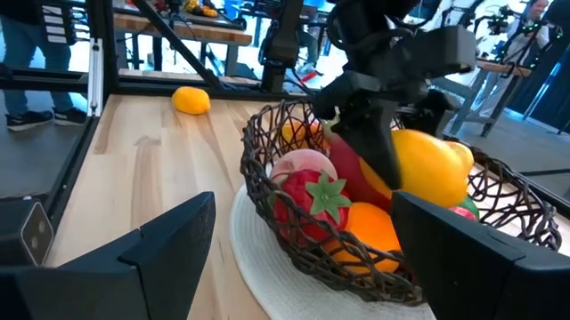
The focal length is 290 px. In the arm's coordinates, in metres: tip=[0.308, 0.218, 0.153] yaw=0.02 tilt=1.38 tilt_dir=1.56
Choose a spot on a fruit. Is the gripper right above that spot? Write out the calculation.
Fruit: at (431, 169)
Spot straight below the gripper: below the picture
Error right in the picture ≈ 0.120 m
Error up in the picture ≈ 0.119 m
Picture right, in the arm's axes = (cos(yaw), sin(yaw)) = (cos(0.02), sin(0.02)) = (1.000, 0.020)
Picture up, in the arm's axes = (-sin(yaw), cos(yaw)) = (-0.020, 1.000)
Move = error right × picture right + error up × picture up = 0.120 × (1.000, 0.020) + 0.119 × (-0.020, 1.000) = (0.118, 0.121) m
New position = tip + move = (0.308, 0.218) + (0.118, 0.121) = (0.426, 0.339) m
Distance to move = √(0.118² + 0.121²) = 0.169 m
Lined up (within 0.02 m)? 0.169 ≥ 0.02, so no
